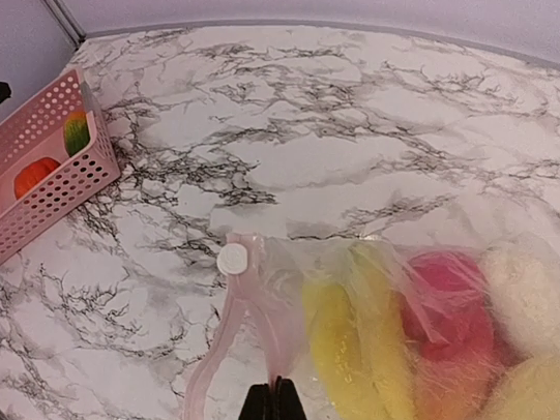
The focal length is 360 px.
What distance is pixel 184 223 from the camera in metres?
0.41

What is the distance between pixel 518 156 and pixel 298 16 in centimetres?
41.0

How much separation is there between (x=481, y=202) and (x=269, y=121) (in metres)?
0.28

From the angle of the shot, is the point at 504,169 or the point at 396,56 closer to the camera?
the point at 504,169

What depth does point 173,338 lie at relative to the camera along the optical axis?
347mm

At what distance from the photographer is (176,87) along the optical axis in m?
0.52

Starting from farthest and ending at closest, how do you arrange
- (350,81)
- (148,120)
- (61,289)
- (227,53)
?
(227,53) > (148,120) > (350,81) > (61,289)

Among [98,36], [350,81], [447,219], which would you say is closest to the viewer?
[447,219]

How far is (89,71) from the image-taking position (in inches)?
23.35

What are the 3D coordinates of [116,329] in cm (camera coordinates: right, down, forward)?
(-18.5, 13.6, 36.0)

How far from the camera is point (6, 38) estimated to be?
1.762 feet

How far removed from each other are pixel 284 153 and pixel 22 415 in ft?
1.59

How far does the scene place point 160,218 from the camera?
414mm

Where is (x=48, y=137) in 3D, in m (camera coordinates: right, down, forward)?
(-0.404, -0.130, 0.525)

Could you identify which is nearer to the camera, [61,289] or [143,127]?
[61,289]

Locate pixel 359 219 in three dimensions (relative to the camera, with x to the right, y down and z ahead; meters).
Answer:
(0.084, 0.010, 0.372)

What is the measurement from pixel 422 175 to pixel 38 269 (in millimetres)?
513

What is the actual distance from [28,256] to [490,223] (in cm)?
60.3

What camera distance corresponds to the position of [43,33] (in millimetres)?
627

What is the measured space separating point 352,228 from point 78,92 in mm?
481

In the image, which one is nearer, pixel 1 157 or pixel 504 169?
pixel 504 169

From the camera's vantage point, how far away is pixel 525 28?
41.5 centimetres

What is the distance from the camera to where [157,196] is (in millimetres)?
429
